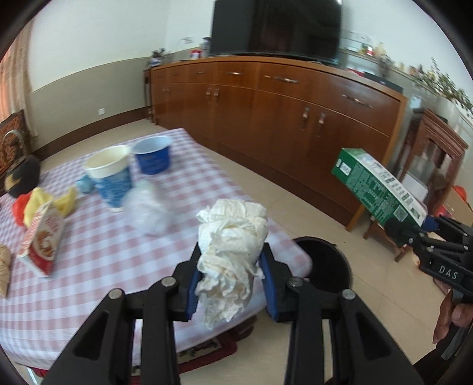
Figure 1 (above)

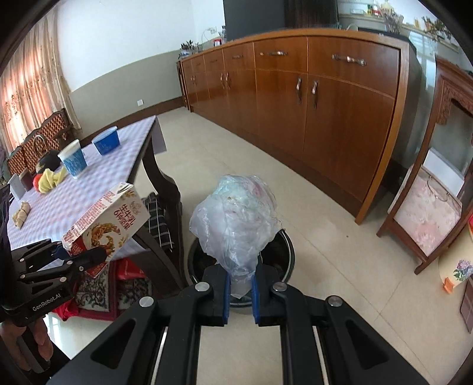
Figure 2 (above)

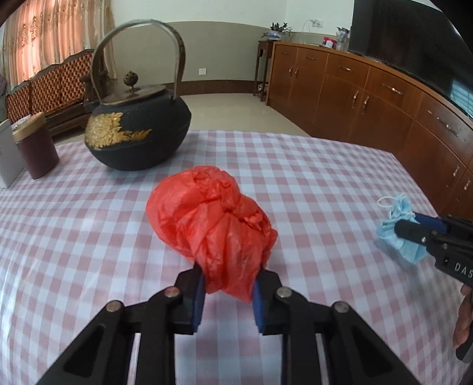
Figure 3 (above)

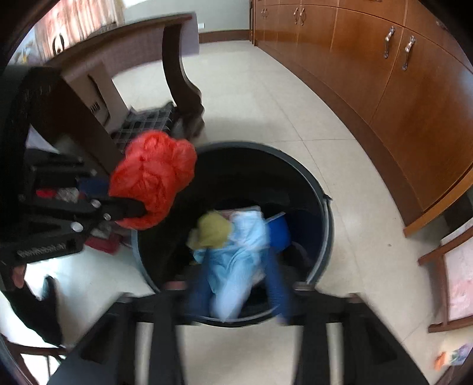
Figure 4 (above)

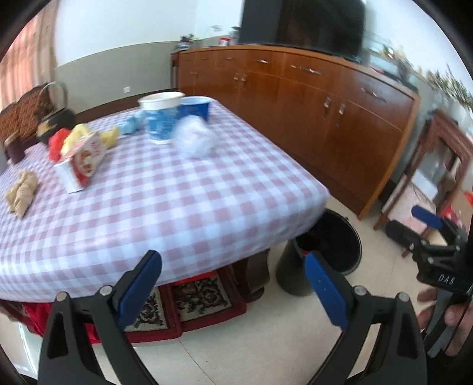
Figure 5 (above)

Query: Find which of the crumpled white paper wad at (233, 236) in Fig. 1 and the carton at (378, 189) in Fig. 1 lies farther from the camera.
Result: The carton
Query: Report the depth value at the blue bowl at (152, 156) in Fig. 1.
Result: 29.5 cm
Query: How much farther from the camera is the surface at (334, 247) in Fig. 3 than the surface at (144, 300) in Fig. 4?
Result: 9.8 cm
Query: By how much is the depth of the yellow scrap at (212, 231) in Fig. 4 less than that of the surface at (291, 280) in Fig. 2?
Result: 26.5 cm
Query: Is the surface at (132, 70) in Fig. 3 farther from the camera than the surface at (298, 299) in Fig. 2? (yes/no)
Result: Yes
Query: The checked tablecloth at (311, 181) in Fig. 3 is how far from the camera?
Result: 23.8 cm
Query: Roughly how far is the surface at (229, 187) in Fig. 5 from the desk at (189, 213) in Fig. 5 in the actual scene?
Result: 6.1 cm
